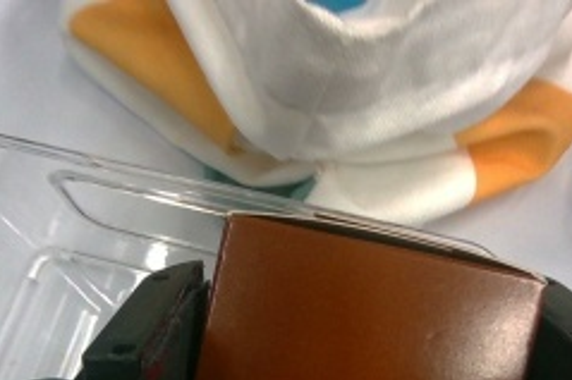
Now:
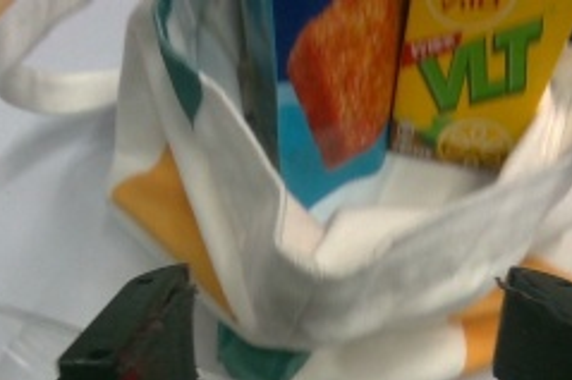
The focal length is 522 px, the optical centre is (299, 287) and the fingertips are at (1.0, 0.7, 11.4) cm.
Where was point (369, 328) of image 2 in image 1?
[388, 135]
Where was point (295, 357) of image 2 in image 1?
[300, 187]
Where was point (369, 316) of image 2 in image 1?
[388, 119]
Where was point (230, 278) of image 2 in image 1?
[229, 88]
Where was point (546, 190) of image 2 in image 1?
out of view
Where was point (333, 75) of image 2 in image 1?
out of view
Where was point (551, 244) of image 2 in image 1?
[561, 62]
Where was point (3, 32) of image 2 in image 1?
out of view
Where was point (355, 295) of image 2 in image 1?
[380, 77]
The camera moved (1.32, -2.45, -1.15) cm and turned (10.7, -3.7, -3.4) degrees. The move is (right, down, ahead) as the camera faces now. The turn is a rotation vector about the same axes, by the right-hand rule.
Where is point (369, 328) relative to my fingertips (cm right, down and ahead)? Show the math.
Match in image 1: (388, 135)
Lens distortion: small
Corrected for the turn = (388, 135) rotated by (-10.7, 3.7, 3.4) degrees = (425, 241)
Parallax in y = 241 - 328 = -87 px
Pixels from centre = 241 - 287 = -46 px
Depth = (focal length * move down - pixels from centre * move ahead) / parallax = (522 * (-2.45) - (-46) * (-1.15)) / (-87) = (-1278.9 - 52.9) / (-87) = -1331.8 / (-87) = 15.3 cm
Right of the camera = (x - centre x) * depth / focal length = (369 - 299) * 15.3 / 522 = 2.1 cm
Down from the camera = (y - centre y) * depth / focal length = (328 - 287) * 15.3 / 522 = 1.2 cm
Offset = (right, down, depth) - fingertips = (2.1, 1.2, 15.3) - (1.0, 0.7, 11.4) = (1.1, 0.5, 3.9) cm
Between the fingers? no
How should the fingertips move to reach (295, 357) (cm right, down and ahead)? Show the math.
Match in image 1: (300, 187)
Lens distortion: small
Corrected for the turn = (300, 187) rotated by (-10.7, 3.7, 3.4) degrees = (336, 287)
Parallax in y = 287 - 357 = -70 px
Pixels from centre = 287 - 287 = 0 px
Depth = (focal length * move down - pixels from centre * move ahead) / parallax = (522 * (-2.45) - 0 * (-1.15)) / (-70) = (-1278.9 - 0) / (-70) = -1278.9 / (-70) = 18.3 cm
Right of the camera = (x - centre x) * depth / focal length = (295 - 299) * 18.3 / 522 = -0.1 cm
Down from the camera = (y - centre y) * depth / focal length = (357 - 287) * 18.3 / 522 = 2.5 cm
Offset = (right, down, depth) - fingertips = (-0.1, 2.5, 18.3) - (1.0, 0.7, 11.4) = (-1.1, 1.8, 6.9) cm
Between the fingers? no
